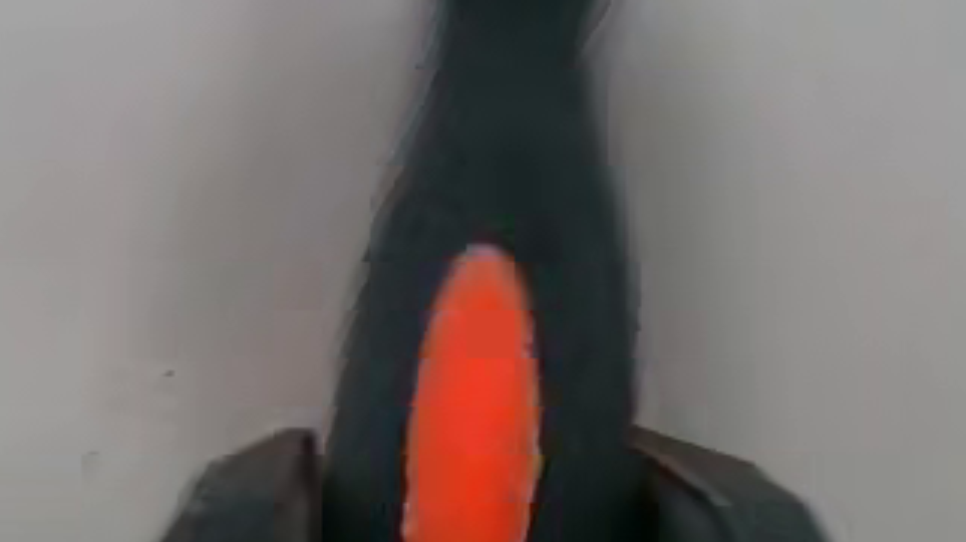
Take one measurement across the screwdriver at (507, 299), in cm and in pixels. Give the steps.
Real size ≈ 2.1 cm
Opposite edges: (360, 290), (634, 308)
Size in pixels = sqrt((634 - 360)^2 + (308 - 290)^2) = 275 px
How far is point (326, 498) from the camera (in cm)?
8.6
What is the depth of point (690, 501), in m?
0.079
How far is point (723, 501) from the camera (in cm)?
7.6
